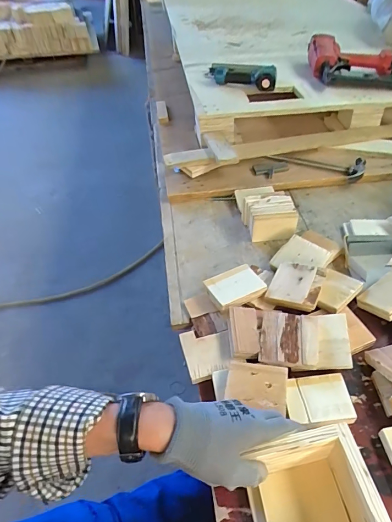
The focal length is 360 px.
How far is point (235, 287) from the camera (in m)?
0.61
